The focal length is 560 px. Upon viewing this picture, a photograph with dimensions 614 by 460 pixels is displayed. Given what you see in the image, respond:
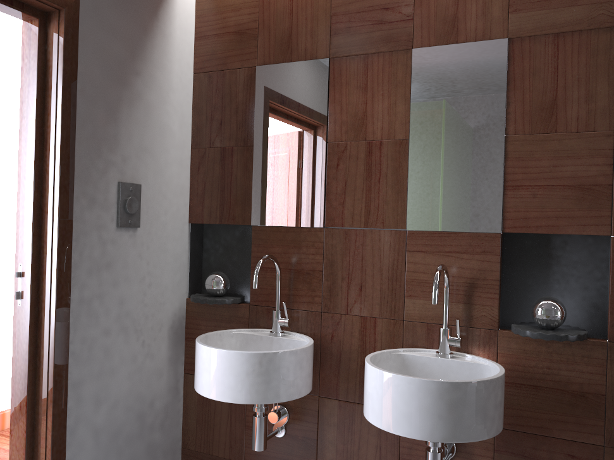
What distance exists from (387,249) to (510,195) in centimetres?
45

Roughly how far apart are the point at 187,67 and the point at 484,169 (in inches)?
50.4

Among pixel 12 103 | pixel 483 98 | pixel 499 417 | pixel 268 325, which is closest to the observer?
pixel 499 417

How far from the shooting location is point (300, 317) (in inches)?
84.3

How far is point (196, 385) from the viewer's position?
6.21ft

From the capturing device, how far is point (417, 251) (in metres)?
1.95

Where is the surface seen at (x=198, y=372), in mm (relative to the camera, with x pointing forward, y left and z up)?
(1880, 362, -478)

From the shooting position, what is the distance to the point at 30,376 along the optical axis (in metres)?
1.79

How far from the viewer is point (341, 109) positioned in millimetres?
2080

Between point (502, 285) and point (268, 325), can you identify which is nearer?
point (502, 285)

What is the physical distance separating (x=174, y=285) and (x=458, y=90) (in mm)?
1332

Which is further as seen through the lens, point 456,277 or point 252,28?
point 252,28

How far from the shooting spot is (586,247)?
5.99 ft

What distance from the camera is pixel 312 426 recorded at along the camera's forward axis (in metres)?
2.11

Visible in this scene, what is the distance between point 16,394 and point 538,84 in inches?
76.7

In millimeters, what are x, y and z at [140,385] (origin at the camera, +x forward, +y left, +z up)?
(2139, 637, -592)

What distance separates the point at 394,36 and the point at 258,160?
687mm

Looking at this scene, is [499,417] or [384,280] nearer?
[499,417]

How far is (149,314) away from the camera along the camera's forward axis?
2175 millimetres

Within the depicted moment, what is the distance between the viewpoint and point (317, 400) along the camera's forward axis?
6.91ft

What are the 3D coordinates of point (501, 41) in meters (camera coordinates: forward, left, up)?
(1.83, -0.63, 0.62)

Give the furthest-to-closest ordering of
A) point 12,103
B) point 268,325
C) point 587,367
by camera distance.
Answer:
1. point 12,103
2. point 268,325
3. point 587,367

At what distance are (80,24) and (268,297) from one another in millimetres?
1170
